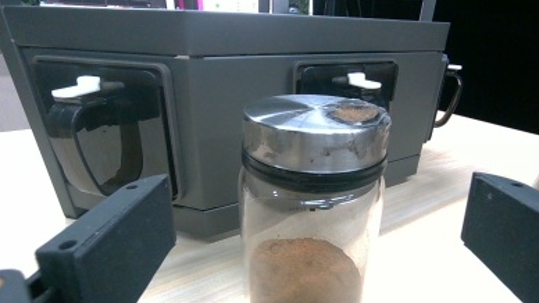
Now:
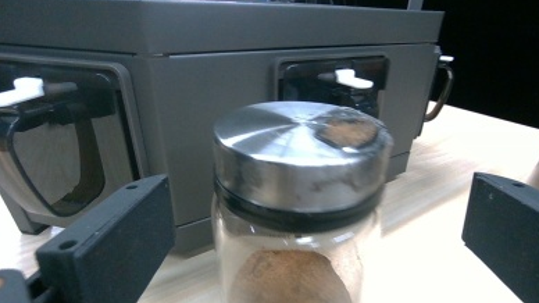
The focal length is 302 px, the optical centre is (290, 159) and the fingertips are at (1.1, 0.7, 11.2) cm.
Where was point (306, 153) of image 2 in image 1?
[319, 125]
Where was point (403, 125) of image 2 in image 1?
[411, 128]
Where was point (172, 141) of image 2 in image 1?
[204, 132]
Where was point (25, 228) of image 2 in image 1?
[69, 213]
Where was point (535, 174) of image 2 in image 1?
out of view
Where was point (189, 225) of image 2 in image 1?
[214, 210]
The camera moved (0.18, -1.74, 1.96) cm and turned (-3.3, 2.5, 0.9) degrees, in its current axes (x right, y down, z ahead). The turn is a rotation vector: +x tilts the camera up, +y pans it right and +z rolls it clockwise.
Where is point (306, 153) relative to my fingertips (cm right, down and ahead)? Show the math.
Match in image 1: (319, 125)
Lens distortion: small
Without the rotation = (319, 125) rotated by (3.3, -2.5, -0.9) degrees = (305, 107)
Parallax in y = 107 − 153 = -46 px
Pixels from centre = 107 − 159 = -52 px
Depth = (focal length × move down − pixels from centre × move ahead) ÷ parallax = (302 × (-1.74) − (-52) × 1.96) ÷ (-46) = (-525.48 − (-101.92)) ÷ (-46) = -423.56 ÷ (-46) = 9.2 cm
Right of the camera = (x − centre x) × depth ÷ focal length = (306 − 290) × 9.2 ÷ 302 = 0.5 cm
Down from the camera = (y − centre y) × depth ÷ focal length = (153 − 159) × 9.2 ÷ 302 = -0.2 cm
Offset = (right, down, depth) − fingertips = (0.5, -0.2, 9.2) − (1.1, 0.7, 11.2) = (-0.6, -0.9, -2.0) cm
Is that point where the fingertips would close? maybe
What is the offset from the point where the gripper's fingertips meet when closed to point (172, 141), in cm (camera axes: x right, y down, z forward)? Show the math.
Match in image 1: (204, 132)
Lens distortion: small
Without the rotation = (204, 132) rotated by (3.3, -2.5, -0.9) degrees = (188, 115)
Parallax in y = 115 − 141 = -26 px
Pixels from centre = 115 − 159 = -44 px
Depth = (focal length × move down − pixels from centre × move ahead) ÷ parallax = (302 × (-1.74) − (-44) × 1.96) ÷ (-26) = (-525.48 − (-86.24)) ÷ (-26) = -439.24 ÷ (-26) = 16.9 cm
Right of the camera = (x − centre x) × depth ÷ focal length = (172 − 290) × 16.9 ÷ 302 = -6.6 cm
Down from the camera = (y − centre y) × depth ÷ focal length = (141 − 159) × 16.9 ÷ 302 = -1.0 cm
Offset = (right, down, depth) − fingertips = (-6.6, -1.0, 16.9) − (1.1, 0.7, 11.2) = (-7.7, -1.7, 5.7) cm
Is that point where the fingertips would close? no
